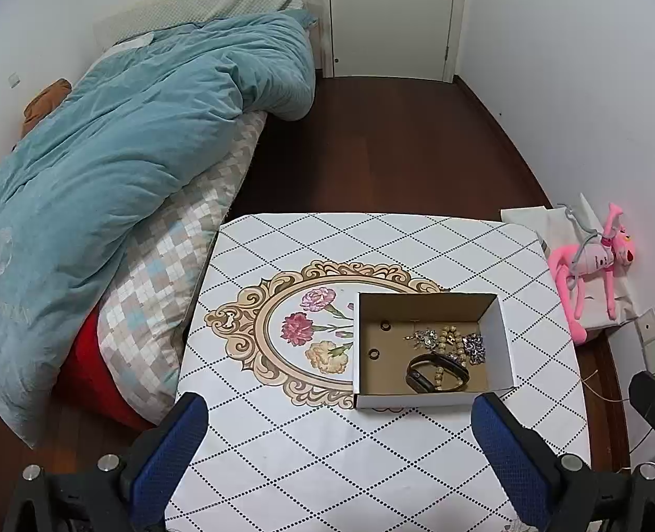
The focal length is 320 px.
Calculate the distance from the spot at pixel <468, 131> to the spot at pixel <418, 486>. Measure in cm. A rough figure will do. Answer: 170
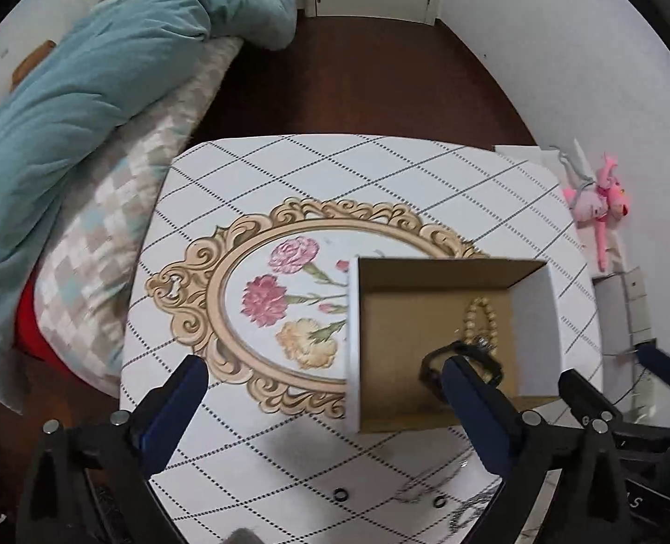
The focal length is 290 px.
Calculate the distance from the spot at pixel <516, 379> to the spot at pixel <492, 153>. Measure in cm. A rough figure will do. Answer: 29
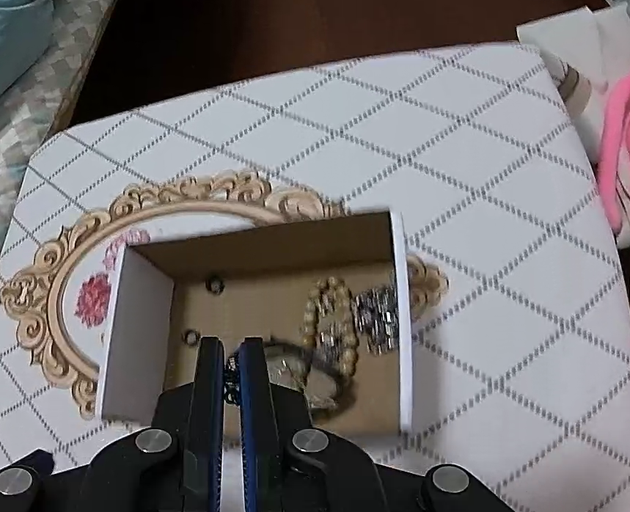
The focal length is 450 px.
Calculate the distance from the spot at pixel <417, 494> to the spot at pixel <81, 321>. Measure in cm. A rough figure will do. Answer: 35
